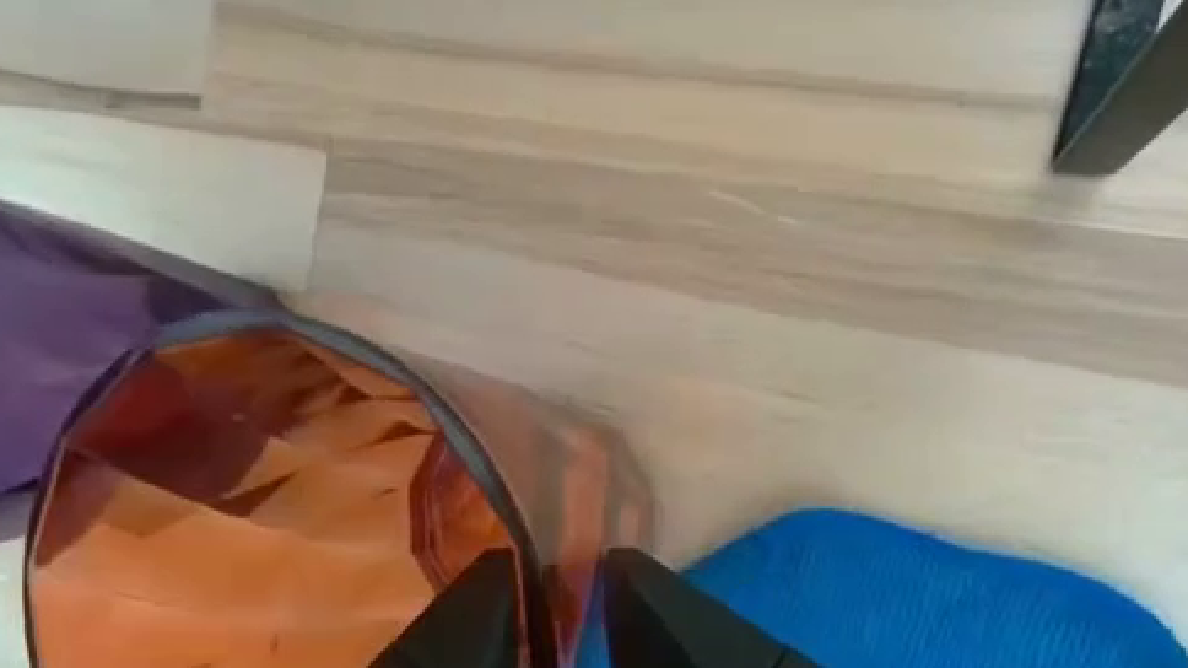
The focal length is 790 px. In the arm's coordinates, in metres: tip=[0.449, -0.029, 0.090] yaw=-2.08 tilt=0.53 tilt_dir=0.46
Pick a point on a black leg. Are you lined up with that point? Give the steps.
Black leg: pixel (1149, 67)
Going straight down, the gripper lands at: (705, 493)
Gap right in the image ≈ 0.070 m
Gap up in the image ≈ 0.070 m
Image right, in the arm's axes = (cos(yaw), sin(yaw)) = (cos(-2.08), sin(-2.08)) = (-0.487, -0.873)
Image up, in the arm's axes = (-sin(yaw), cos(yaw)) = (0.873, -0.487)
Move = gap right · image right + gap up · image up = 0.070 · (-0.487, -0.873) + 0.070 · (0.873, -0.487) = (0.027, -0.095) m
Goal = tip + move = (0.449, -0.029) + (0.027, -0.095) = (0.476, -0.124) m
Length of the move = √(0.027² + (-0.095)²) = 0.099 m
Lined up (within 0.02 m)? 0.099 ≥ 0.02, so no
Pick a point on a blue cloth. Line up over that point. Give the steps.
Blue cloth: pixel (985, 637)
Going straight down, the gripper lands at: (705, 493)
Gap right in the image ≈ 0.061 m
Gap up in the image ≈ -0.027 m
Image right, in the arm's axes = (cos(yaw), sin(yaw)) = (cos(-2.08), sin(-2.08)) = (-0.487, -0.873)
Image up, in the arm's axes = (-sin(yaw), cos(yaw)) = (0.873, -0.487)
Move = gap right · image right + gap up · image up = 0.061 · (-0.487, -0.873) + (-0.027) · (0.873, -0.487) = (-0.053, -0.040) m
Goal = tip + move = (0.449, -0.029) + (-0.053, -0.040) = (0.396, -0.069) m
Length of the move = √((-0.053)² + (-0.040)²) = 0.066 m
Lined up already (within 0.02 m)? 0.066 ≥ 0.02, so no
